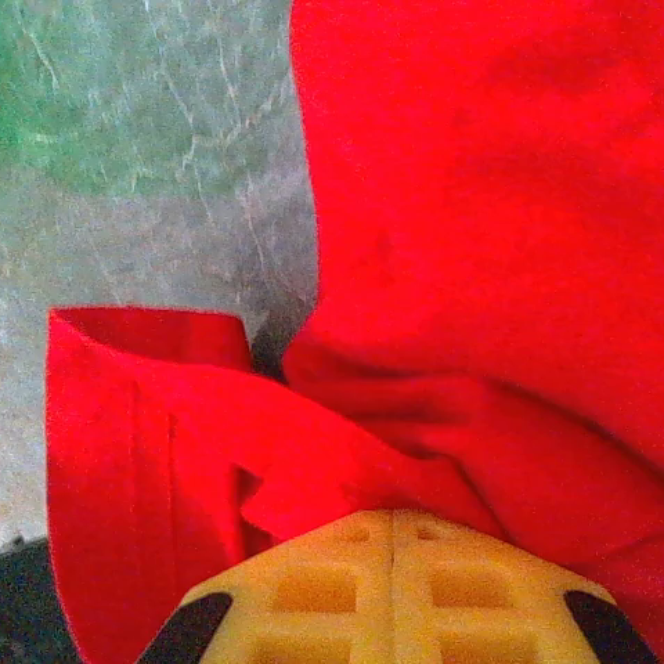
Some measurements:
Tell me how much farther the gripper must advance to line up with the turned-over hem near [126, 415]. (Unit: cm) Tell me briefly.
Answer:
Roughly 2.1 centimeters ahead of the tips.
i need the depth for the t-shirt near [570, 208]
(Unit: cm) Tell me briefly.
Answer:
Maybe 6.4 centimeters.
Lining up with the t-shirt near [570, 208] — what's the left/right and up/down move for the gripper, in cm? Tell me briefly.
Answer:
Correction is 2.1 centimeters to the right and 5.7 centimeters up.
